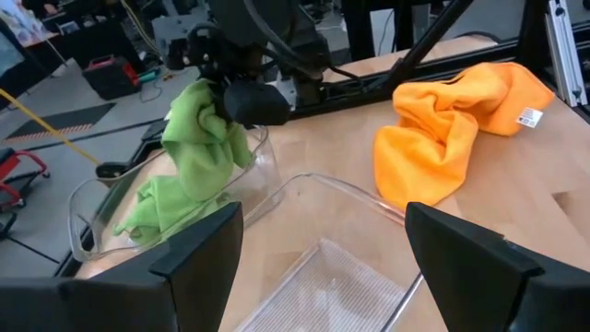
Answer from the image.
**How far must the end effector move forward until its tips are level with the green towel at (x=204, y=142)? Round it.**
0.24 metres

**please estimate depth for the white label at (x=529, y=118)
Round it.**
0.37 metres

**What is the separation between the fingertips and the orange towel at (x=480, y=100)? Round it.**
0.36 metres

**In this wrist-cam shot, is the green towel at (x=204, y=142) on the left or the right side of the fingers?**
Left

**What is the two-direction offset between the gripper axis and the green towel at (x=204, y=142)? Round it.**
Left: 0.12 metres and down: 0.03 metres

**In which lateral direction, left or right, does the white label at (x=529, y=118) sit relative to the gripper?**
Right

